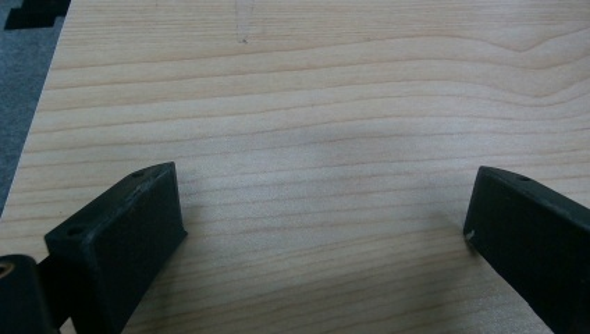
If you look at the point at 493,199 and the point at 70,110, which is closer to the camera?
the point at 493,199

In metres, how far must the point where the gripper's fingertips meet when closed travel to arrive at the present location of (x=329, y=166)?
0.010

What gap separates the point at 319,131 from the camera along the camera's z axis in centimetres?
11.4

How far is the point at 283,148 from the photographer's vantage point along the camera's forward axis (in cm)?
11.1

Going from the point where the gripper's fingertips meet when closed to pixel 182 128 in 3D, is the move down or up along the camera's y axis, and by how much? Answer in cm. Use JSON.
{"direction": "up", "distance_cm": 2.2}

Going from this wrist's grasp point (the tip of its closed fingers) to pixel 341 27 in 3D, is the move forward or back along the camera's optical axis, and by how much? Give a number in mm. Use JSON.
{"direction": "forward", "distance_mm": 23}

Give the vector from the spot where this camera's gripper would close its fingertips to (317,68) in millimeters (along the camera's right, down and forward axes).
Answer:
(0, -49, 13)

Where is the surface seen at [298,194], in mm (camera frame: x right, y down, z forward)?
(1, 9, 103)

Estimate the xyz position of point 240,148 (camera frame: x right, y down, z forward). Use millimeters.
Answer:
(-20, -7, 111)

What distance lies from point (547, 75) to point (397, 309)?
116 mm

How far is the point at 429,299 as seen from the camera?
0.090 m

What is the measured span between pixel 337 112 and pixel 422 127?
1.29 inches

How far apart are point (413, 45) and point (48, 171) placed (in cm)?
15.2

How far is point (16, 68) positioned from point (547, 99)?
115.6 centimetres

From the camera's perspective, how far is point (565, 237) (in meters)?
0.060

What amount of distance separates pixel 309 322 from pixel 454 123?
8.9 centimetres

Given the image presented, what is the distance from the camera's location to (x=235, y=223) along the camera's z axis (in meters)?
0.099

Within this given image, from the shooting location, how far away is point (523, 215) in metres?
0.069

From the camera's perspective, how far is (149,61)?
0.418 ft

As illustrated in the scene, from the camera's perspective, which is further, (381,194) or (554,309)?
(381,194)

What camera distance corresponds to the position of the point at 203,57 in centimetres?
12.8

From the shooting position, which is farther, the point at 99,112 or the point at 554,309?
the point at 99,112

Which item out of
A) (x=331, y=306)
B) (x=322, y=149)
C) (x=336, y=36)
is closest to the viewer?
(x=331, y=306)

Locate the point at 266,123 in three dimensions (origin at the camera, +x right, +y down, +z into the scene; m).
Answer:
(-0.011, -0.017, 0.115)

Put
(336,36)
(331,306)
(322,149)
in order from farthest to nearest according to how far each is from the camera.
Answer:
(336,36)
(322,149)
(331,306)

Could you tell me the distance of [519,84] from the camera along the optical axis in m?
0.124

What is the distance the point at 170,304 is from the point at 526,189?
99 mm
